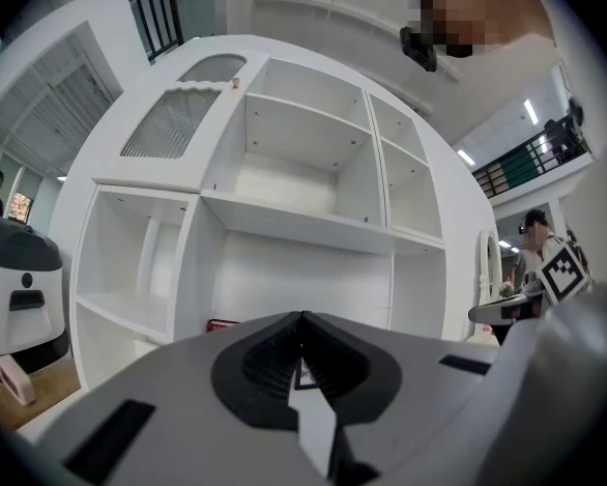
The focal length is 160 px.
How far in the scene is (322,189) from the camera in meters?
0.59

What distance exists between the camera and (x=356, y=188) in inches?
18.32

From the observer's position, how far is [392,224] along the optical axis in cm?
35.5

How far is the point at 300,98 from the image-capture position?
53.9 cm

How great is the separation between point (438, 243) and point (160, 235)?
3.082 ft

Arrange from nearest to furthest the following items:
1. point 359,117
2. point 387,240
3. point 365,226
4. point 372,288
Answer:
point 365,226
point 387,240
point 359,117
point 372,288

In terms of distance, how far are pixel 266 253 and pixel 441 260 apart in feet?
1.99

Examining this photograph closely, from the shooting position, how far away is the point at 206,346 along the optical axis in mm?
53

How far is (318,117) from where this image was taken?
36.9 cm

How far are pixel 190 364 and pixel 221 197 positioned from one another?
26.4cm

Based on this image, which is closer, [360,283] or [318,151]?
[318,151]

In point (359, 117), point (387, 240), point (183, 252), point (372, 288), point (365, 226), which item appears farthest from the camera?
point (372, 288)

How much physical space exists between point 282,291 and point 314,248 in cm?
20.2

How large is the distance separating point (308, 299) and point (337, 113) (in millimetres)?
826

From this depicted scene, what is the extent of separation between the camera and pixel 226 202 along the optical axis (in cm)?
26.0

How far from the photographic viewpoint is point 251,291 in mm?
517

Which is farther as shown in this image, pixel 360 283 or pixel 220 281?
pixel 360 283

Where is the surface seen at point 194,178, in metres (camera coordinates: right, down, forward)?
(-0.190, -0.111, 0.224)

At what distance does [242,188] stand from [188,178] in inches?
11.68

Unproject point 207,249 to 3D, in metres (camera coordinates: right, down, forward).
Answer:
(-0.219, 0.016, 0.322)

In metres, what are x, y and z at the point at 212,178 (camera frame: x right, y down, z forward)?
(-0.184, -0.130, 0.275)

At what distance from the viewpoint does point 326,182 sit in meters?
0.60
